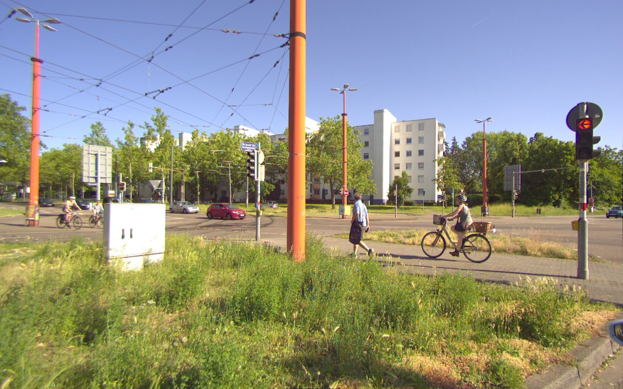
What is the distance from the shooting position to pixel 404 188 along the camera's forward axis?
5994cm

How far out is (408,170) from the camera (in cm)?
7175

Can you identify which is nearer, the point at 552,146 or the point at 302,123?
the point at 302,123

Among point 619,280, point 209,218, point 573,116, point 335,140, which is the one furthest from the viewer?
point 335,140

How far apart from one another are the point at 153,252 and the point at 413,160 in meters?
69.8

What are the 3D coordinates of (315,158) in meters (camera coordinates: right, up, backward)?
(0.24, 6.26, -53.68)

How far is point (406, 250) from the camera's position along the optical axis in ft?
32.1

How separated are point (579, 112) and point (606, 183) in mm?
73056

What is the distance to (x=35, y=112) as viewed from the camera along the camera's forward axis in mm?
20082

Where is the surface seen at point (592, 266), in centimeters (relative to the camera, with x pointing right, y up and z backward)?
(657, -159, -753)

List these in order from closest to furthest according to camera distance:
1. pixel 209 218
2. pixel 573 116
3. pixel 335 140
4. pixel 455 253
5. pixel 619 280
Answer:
pixel 619 280, pixel 573 116, pixel 455 253, pixel 209 218, pixel 335 140

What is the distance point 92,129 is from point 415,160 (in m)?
63.0

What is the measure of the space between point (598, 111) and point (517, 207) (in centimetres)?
5556

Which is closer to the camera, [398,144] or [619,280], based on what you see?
[619,280]

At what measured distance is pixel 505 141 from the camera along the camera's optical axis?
3017 inches

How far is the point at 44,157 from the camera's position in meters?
68.3

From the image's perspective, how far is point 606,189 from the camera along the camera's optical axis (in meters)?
60.3

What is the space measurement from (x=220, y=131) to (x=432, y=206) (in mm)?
42312

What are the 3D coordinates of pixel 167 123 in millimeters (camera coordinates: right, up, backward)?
(-21482, 10251, -46797)

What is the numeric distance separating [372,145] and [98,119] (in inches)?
2173

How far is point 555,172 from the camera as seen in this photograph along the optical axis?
55025 mm

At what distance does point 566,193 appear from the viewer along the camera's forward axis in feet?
202
